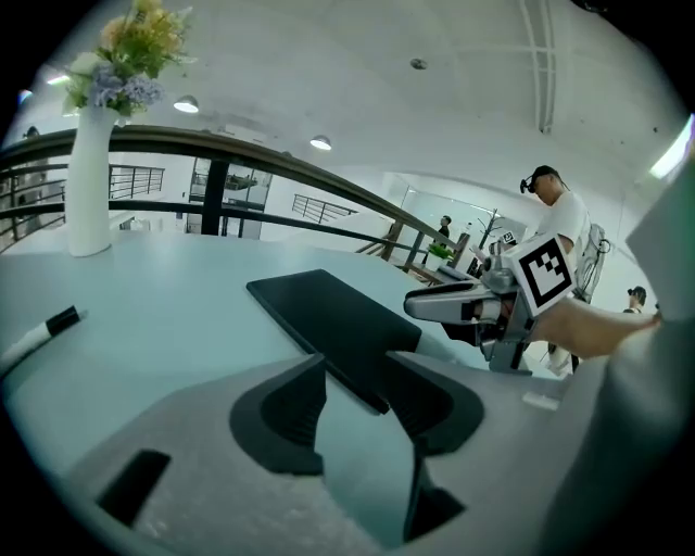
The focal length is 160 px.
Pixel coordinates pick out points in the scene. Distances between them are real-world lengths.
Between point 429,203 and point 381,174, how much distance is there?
159.6 centimetres

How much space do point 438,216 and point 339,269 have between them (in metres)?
4.494

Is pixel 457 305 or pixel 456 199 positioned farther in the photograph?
pixel 456 199

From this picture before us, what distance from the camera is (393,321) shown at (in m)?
0.251

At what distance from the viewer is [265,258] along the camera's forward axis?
317 millimetres

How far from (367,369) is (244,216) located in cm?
63.3

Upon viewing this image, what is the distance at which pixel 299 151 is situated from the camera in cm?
453.1

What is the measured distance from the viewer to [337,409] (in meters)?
0.110

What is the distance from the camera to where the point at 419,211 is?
4.206 metres

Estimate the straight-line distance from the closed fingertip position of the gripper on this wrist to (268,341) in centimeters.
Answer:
10.1

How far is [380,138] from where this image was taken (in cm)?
302.4

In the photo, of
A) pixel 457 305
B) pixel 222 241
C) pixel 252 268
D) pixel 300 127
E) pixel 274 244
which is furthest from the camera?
pixel 300 127

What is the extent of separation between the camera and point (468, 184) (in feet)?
7.436

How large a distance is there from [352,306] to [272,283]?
12.7cm

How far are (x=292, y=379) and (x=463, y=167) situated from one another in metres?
3.364

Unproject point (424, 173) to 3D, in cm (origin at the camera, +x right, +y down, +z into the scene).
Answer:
(135.3, -194.1, 267.4)

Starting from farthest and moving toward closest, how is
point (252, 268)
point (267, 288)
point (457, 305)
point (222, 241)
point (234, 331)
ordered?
point (222, 241) > point (252, 268) > point (267, 288) > point (457, 305) > point (234, 331)

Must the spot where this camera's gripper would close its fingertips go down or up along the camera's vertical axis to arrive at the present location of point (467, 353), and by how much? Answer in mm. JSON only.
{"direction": "down", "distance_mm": 83}

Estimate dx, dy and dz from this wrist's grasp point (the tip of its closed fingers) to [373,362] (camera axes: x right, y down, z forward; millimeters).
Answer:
(14, 39, 53)

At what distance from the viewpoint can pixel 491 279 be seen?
156 mm

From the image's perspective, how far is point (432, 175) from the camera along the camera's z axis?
8.455 ft

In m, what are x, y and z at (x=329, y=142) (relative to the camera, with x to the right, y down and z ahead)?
(-0.513, -2.989, 3.086)

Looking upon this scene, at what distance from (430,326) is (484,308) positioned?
155 mm

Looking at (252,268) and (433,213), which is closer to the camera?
(252,268)

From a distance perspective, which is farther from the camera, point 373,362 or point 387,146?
point 387,146

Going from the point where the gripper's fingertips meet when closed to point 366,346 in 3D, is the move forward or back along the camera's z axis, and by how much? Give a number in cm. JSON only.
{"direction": "forward", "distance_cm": 7.2}

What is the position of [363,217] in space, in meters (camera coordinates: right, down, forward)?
(0.188, -1.009, 2.764)
